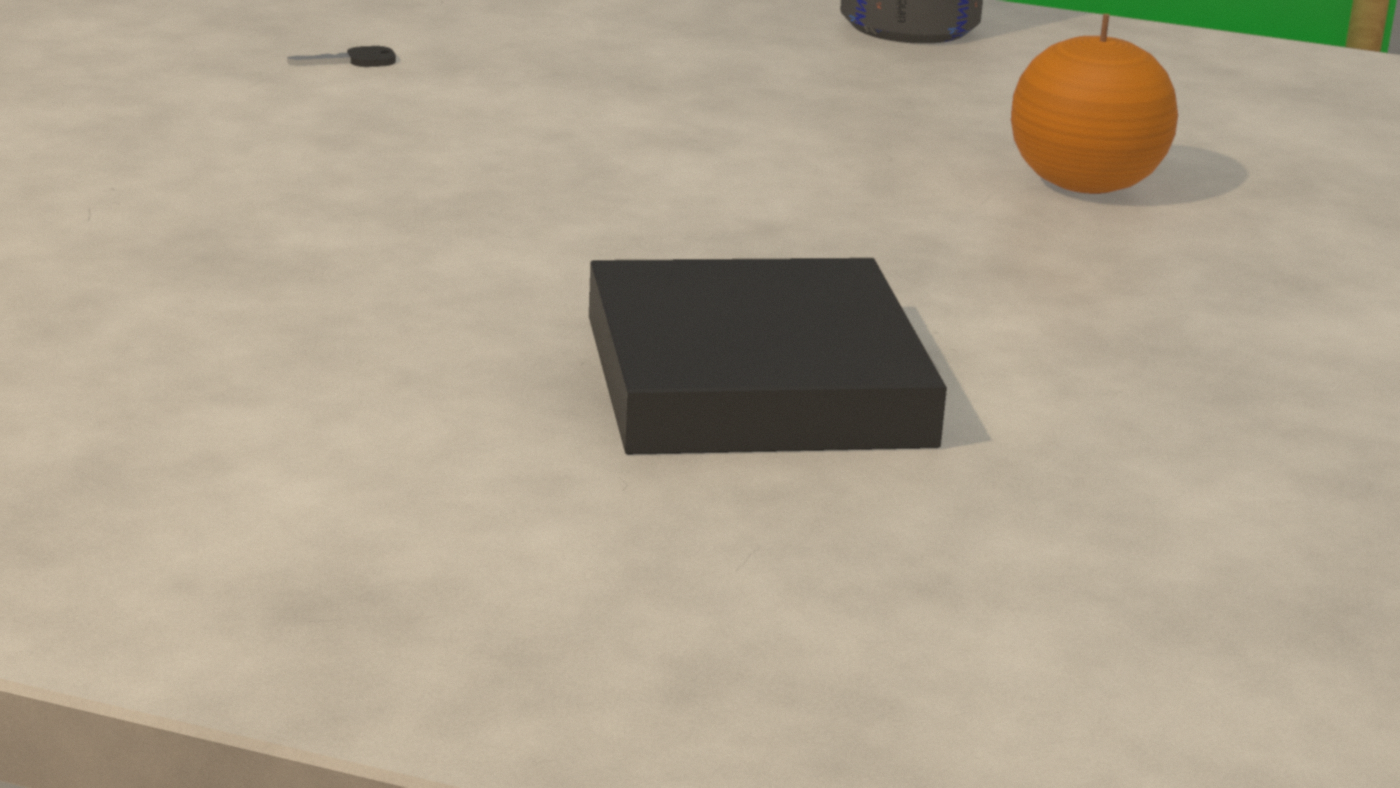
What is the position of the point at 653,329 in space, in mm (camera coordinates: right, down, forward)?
(-14, -20, 742)

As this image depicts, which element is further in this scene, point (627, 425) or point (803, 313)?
point (803, 313)

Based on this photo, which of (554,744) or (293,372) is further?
(293,372)

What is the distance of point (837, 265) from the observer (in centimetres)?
79.7

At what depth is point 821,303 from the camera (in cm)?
76.7

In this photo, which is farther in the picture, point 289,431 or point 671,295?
point 671,295

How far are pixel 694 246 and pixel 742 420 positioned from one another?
0.17 metres

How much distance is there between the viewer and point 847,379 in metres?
0.71

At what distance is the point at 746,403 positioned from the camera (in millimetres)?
708

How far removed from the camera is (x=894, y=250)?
86.9 cm

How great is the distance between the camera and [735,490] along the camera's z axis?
2.276 feet

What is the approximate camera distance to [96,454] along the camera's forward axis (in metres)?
0.69

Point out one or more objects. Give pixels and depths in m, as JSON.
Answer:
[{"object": "key", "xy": [351, 57], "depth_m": 1.032}]

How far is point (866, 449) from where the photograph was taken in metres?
0.72

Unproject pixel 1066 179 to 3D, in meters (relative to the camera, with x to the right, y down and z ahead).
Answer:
(0.138, -0.081, 0.916)

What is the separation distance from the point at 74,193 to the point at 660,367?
0.908 feet

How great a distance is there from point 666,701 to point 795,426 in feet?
0.47

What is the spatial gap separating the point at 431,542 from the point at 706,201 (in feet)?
0.93
